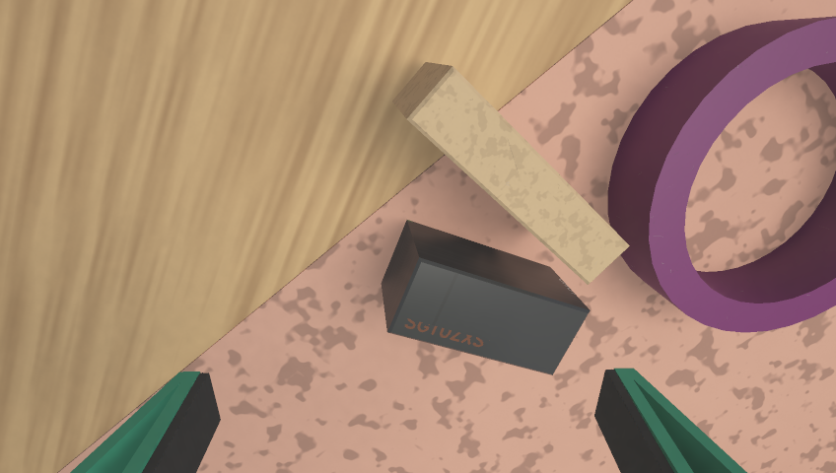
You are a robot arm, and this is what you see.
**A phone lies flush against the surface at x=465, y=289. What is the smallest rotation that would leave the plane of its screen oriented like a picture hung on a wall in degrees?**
90

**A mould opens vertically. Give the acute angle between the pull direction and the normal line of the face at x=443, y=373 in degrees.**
0

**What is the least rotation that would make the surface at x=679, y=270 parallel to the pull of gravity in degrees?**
90

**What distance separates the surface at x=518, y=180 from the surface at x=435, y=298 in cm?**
4.0

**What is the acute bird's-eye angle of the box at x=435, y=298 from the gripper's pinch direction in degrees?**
21

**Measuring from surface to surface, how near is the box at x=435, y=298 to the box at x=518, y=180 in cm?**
1.0

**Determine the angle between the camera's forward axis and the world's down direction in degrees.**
23

